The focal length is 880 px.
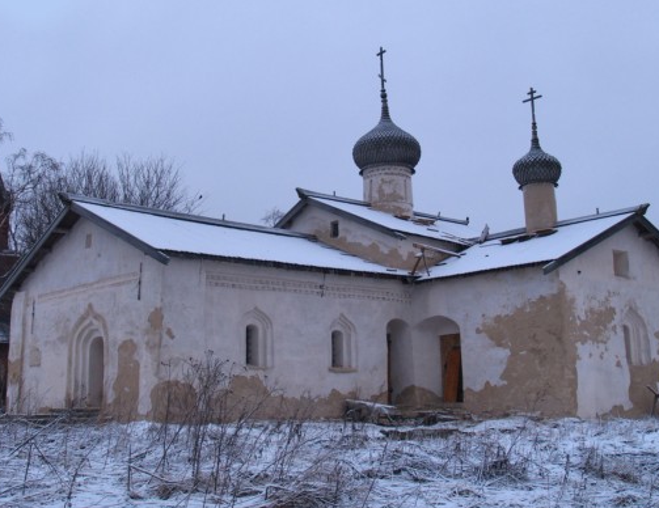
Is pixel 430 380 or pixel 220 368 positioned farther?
pixel 430 380

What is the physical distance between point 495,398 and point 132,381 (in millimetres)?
7546

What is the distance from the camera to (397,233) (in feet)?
68.4

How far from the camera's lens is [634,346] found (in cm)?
1981

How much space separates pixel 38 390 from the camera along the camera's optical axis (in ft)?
61.3

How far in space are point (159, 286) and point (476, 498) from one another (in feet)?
30.8

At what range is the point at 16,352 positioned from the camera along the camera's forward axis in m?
19.6

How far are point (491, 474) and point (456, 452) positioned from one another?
1216 millimetres

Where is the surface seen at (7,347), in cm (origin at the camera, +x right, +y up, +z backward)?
(-1014, -295, -2758)

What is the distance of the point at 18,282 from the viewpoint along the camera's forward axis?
19.9 metres

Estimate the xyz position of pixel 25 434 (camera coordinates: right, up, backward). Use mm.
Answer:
(-3401, -2015, -9852)

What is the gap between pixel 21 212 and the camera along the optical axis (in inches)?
1113

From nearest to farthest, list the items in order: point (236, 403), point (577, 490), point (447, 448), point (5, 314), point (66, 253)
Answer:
point (577, 490), point (447, 448), point (236, 403), point (66, 253), point (5, 314)

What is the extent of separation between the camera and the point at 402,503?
7009mm

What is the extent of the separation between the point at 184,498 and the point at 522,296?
13.0 m

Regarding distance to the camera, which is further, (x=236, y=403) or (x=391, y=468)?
(x=236, y=403)

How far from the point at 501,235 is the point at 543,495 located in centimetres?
1510

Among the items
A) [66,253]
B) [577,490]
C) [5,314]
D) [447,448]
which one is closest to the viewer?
[577,490]

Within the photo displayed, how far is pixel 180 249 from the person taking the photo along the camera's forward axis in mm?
15943

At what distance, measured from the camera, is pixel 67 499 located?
6091 mm

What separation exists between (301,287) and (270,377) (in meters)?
2.05

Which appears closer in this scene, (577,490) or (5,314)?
(577,490)

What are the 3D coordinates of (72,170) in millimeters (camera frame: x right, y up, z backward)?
(-9302, 3010, -31581)
